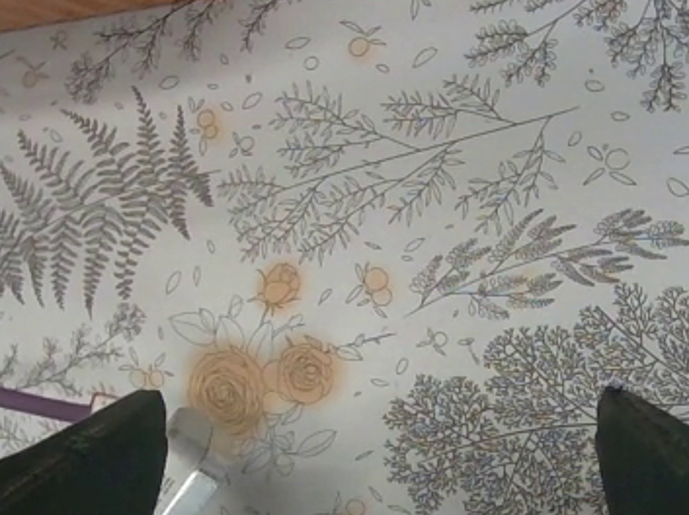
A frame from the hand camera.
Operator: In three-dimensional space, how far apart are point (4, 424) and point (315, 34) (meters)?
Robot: 0.251
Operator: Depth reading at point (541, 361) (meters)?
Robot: 0.291
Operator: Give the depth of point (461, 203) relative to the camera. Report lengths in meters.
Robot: 0.306
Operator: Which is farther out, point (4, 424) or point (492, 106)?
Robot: point (4, 424)
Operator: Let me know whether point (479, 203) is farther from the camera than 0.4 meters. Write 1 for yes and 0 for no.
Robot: 0
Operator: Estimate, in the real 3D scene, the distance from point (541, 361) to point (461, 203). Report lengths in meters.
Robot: 0.070
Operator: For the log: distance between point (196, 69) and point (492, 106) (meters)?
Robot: 0.139
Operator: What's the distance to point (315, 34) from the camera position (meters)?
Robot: 0.333
